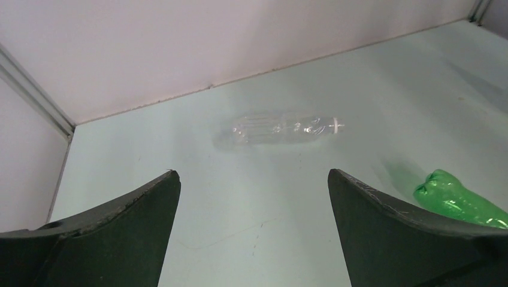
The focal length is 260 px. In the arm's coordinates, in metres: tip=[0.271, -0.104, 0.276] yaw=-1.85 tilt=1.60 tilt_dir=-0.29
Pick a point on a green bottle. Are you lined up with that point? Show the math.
Green bottle: at (441, 195)
Where the gripper would land if lowered straight down: (279, 285)
Offset right in the image ~ 0.233 m
Offset up in the image ~ 0.092 m
Image right, in the arm's axes = (cos(yaw), sin(yaw)) = (cos(-1.85), sin(-1.85)) = (-0.276, -0.961)
Image up, in the arm's axes = (-sin(yaw), cos(yaw)) = (0.961, -0.276)
Move = offset right * image right + offset up * image up = 0.233 * (-0.276, -0.961) + 0.092 * (0.961, -0.276) = (0.024, -0.249) m
New position = tip + move = (0.271, -0.104) + (0.024, -0.249) = (0.295, -0.353) m
Length of the move = sqrt(0.024**2 + (-0.249)**2) = 0.250 m
Lined up (within 0.02 m)? 0.250 >= 0.02, so no
